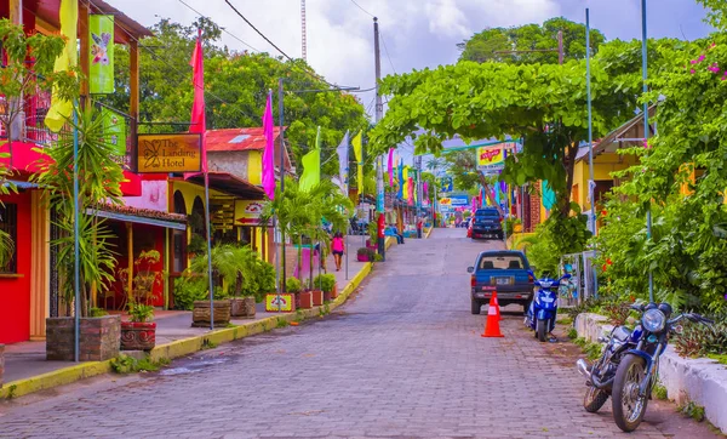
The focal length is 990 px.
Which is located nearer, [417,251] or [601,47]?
[601,47]

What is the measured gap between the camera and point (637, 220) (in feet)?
49.5

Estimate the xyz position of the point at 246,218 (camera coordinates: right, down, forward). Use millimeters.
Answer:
(-4185, -22, 35406)

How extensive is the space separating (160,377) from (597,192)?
79.1 feet

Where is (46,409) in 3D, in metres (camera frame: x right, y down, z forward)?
(-3.38, 2.02, 10.55)

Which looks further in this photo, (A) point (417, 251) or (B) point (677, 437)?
(A) point (417, 251)

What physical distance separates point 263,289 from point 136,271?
7821 mm

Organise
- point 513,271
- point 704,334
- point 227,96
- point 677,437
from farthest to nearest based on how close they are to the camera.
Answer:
point 227,96, point 513,271, point 704,334, point 677,437

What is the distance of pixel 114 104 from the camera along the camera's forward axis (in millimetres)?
47625

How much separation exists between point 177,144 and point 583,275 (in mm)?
9297

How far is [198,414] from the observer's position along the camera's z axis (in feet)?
31.2

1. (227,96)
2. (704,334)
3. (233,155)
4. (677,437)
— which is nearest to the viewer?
(677,437)

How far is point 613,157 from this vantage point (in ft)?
101

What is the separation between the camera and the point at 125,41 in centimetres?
2130

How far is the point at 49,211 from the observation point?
1806cm

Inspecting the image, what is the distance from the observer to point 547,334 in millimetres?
18531

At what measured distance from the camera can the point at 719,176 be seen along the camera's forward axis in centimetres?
1012

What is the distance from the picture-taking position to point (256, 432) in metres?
8.24

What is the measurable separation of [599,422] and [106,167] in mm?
7959

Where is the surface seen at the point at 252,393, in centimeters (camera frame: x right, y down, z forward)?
(-124, 194, 1106)

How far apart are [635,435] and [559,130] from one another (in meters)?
16.7

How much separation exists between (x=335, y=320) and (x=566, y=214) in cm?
664

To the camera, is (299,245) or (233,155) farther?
(233,155)
